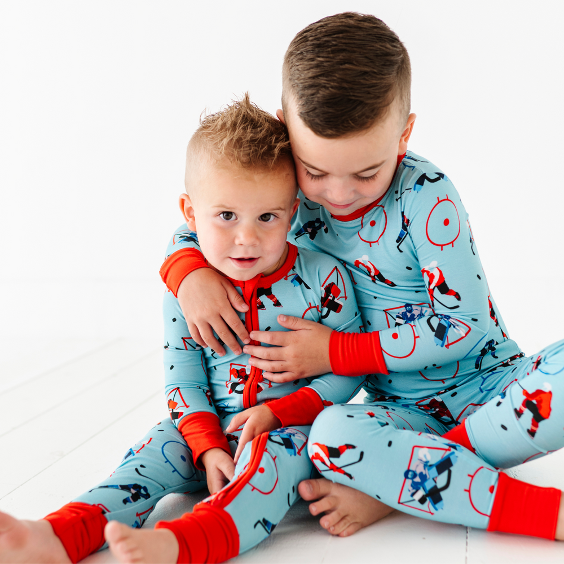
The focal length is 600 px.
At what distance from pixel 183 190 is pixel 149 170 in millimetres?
135

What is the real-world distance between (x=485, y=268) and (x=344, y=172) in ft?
4.56

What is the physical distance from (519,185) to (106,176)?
1399mm

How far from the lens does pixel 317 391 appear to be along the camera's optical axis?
0.93 meters

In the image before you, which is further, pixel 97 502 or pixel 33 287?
pixel 33 287

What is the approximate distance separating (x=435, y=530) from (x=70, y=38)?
1898 mm

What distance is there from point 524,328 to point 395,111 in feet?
4.23

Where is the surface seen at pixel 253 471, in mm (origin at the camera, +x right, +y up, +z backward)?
(-36, -242, -764)

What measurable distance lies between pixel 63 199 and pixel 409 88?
5.06 feet

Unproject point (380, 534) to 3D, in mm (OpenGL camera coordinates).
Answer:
(129, -330, -785)

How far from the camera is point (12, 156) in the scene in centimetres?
210

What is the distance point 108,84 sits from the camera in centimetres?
202

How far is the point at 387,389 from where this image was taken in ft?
3.34

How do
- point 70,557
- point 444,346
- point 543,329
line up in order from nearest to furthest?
point 70,557, point 444,346, point 543,329

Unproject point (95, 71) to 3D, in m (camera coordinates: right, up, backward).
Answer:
(-0.63, 0.71, -2.02)

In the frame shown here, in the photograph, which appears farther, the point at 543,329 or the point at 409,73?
the point at 543,329

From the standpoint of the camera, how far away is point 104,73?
79.2 inches

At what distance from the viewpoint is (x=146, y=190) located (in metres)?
2.10

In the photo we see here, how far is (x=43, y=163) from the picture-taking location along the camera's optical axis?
82.4 inches

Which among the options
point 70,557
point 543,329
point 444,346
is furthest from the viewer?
point 543,329

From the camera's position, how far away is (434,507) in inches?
29.7

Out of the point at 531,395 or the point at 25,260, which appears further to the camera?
the point at 25,260

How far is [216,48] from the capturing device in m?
1.96
